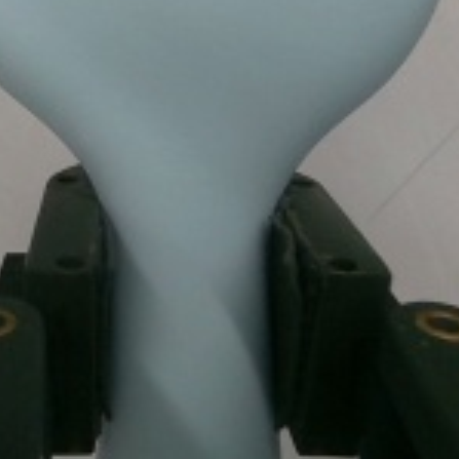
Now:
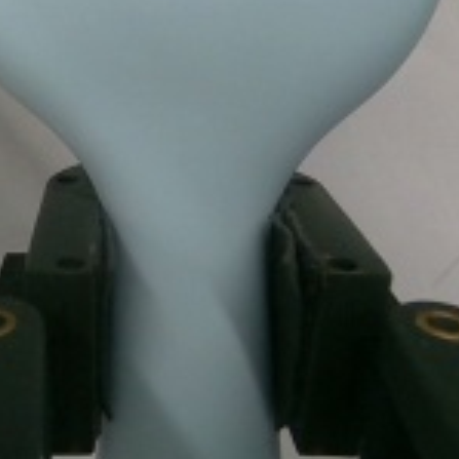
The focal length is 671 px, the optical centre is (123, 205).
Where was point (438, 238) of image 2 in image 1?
[374, 176]
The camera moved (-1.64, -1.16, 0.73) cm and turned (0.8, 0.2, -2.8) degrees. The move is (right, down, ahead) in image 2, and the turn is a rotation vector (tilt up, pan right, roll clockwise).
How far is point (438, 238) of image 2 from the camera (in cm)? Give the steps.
In image 1: (374, 176)
Lens distortion: small
Without the rotation = (374, 176) rotated by (-0.8, -0.2, 2.8) degrees = (372, 198)
Parallax in x = 372 - 438 = -66 px
Pixels from centre = 372 - 123 = 249 px
Depth = (focal length * move right - pixels from centre * move ahead) / parallax = (671 * (-1.64) - 249 * 0.73) / (-66) = (-1100.44 - 181.77) / (-66) = -1282.21 / (-66) = 19.4 cm
